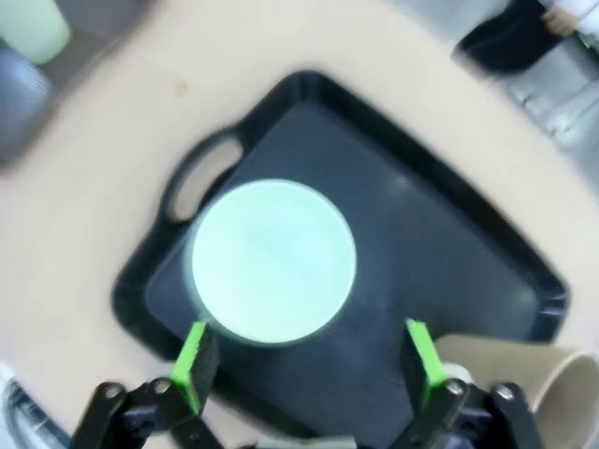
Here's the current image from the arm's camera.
What does the bowl measure across? (in metres)
That'd be about 0.116 meters.
How far into the scene is the brown cup, counting from the camera? (in metres)
Roughly 0.161 meters from the viewpoint.
How much distance lies between the bowl at (273, 261) and the brown cup at (526, 363), point to point? (in metres)
Straight line: 0.183 meters.
